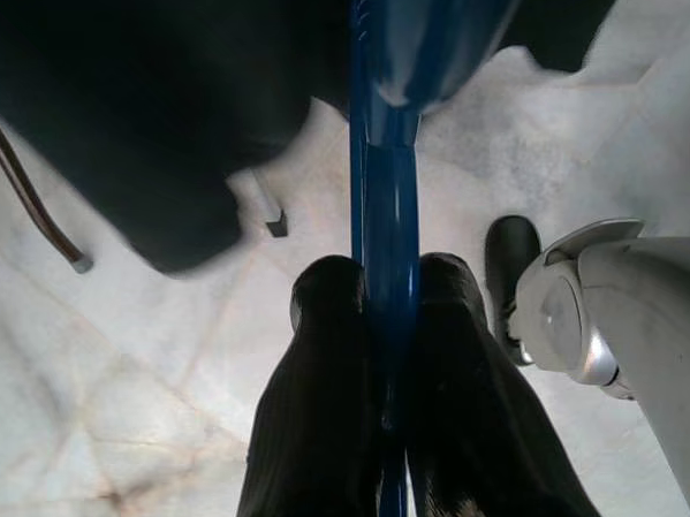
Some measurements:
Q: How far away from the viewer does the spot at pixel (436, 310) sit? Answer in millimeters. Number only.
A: 76
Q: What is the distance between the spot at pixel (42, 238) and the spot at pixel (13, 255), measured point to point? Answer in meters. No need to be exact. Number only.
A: 0.06
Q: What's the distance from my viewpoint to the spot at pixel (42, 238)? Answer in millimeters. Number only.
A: 692
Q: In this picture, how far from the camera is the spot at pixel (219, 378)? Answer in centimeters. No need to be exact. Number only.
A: 67
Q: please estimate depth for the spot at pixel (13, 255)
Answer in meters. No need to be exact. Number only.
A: 0.71
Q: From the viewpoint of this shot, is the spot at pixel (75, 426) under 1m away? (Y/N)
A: Y
